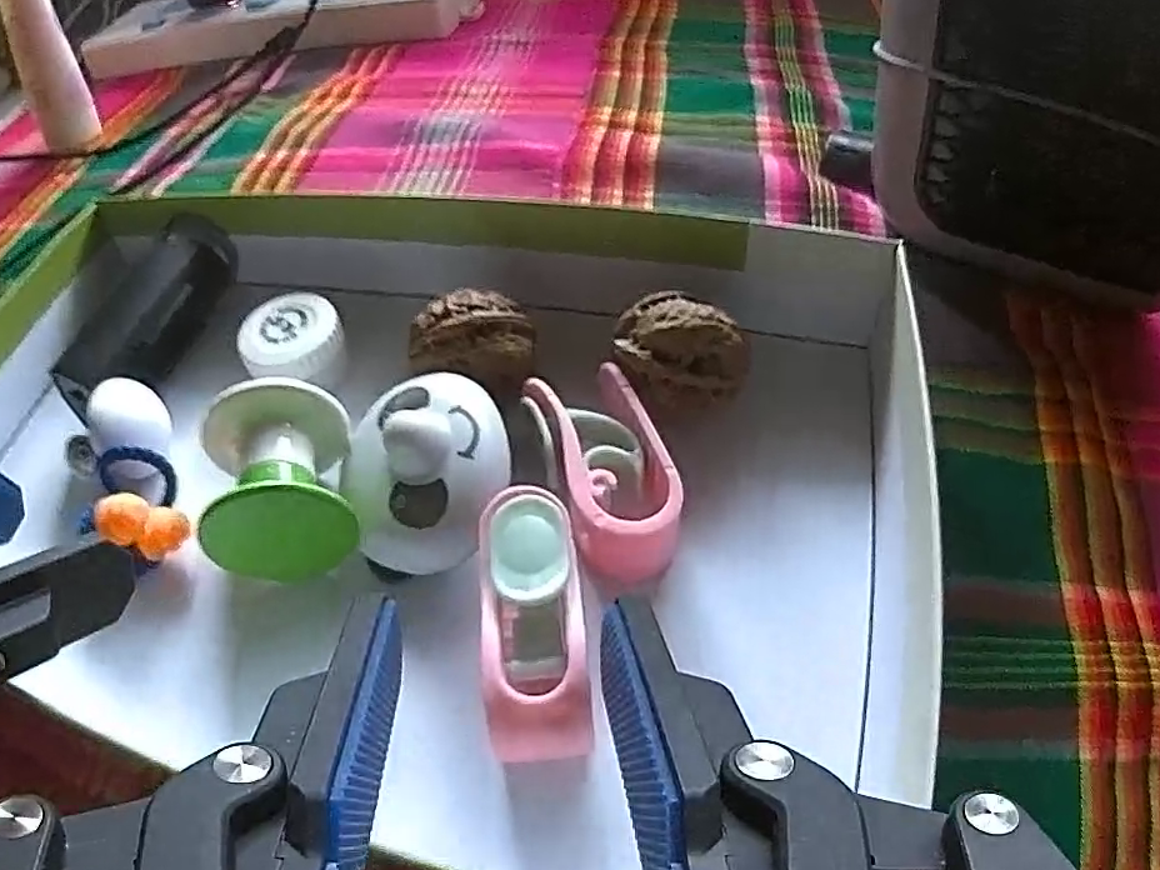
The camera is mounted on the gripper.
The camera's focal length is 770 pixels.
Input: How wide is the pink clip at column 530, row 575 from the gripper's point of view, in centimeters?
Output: 1.8cm
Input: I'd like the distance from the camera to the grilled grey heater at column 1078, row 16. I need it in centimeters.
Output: 12.5cm
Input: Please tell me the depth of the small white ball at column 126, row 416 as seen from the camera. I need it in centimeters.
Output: 17.1cm
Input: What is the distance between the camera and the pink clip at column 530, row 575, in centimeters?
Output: 13.2cm
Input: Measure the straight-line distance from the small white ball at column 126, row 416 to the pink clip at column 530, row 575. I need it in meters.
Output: 0.106m
